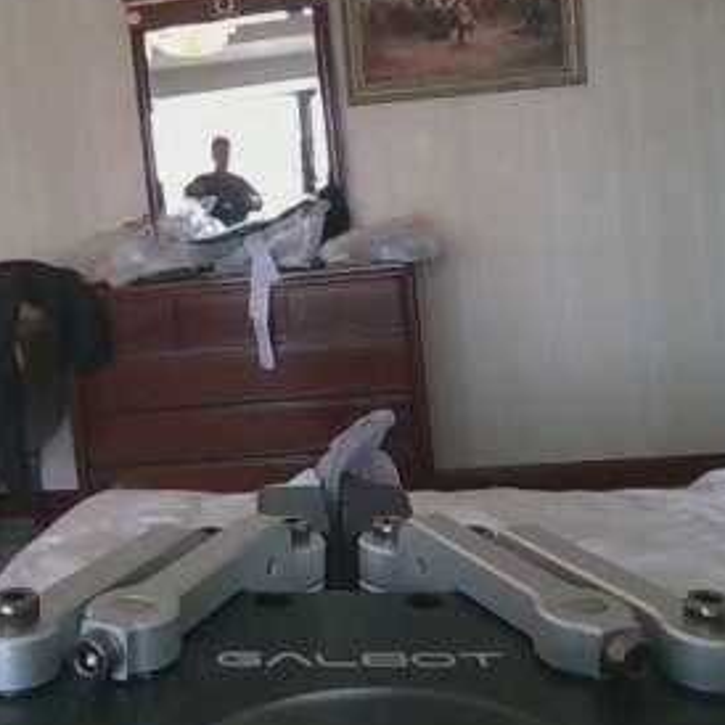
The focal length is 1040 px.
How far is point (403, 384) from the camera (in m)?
3.22
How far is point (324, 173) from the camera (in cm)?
365.2
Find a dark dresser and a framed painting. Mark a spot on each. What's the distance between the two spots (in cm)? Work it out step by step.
Dark dresser: at (183, 414), depth ≈ 335.4 cm
Framed painting: at (459, 3), depth ≈ 355.5 cm
Difference in the image plane ≈ 166.2 cm
Depth difference = 355.5 − 335.4 = 20.1 cm
Straight-line distance = √(difference in the image plane² + depth difference²) = √(166.2² + 20.1²) = 167.4 cm
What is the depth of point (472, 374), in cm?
367.8
